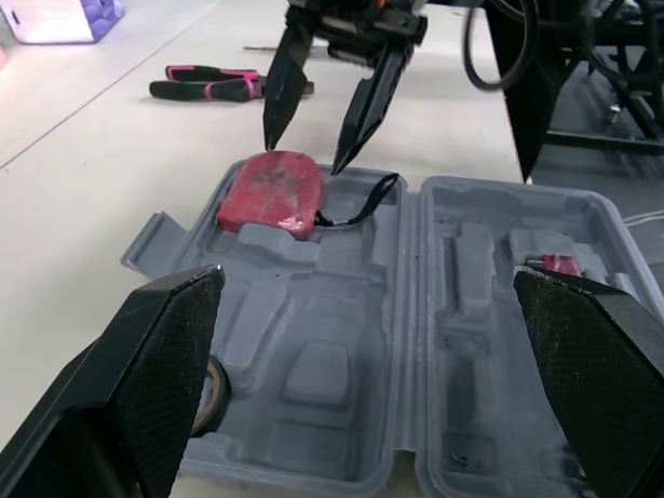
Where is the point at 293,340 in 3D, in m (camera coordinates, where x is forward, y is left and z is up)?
(0.207, 0.019, -0.044)

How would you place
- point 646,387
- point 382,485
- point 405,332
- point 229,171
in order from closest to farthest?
point 646,387 → point 382,485 → point 405,332 → point 229,171

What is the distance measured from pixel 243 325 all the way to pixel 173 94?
0.291 m

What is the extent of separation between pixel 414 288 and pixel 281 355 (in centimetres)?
7.5

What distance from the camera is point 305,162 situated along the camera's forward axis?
280 millimetres

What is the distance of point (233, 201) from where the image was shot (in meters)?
0.264

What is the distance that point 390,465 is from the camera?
6.21 inches

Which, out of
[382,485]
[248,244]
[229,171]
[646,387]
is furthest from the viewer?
[229,171]

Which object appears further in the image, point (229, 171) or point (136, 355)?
point (229, 171)

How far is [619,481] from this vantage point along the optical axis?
6.6 centimetres

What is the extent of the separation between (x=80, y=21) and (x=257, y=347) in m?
0.505

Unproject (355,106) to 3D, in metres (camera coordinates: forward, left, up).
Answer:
(0.236, -0.013, 0.079)

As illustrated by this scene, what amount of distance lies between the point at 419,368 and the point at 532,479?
5.8cm

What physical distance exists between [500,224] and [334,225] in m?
0.104

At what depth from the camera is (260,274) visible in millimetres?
234

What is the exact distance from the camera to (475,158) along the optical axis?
1.127 feet

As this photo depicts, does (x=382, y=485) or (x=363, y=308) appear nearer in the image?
(x=382, y=485)

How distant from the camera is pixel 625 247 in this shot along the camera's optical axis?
247mm

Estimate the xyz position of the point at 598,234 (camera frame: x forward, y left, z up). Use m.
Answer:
(0.264, -0.165, 0.009)

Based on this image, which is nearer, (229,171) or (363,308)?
(363,308)

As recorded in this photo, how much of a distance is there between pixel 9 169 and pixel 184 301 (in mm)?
345

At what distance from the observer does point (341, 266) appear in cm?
24.1

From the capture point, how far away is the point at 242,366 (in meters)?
0.192
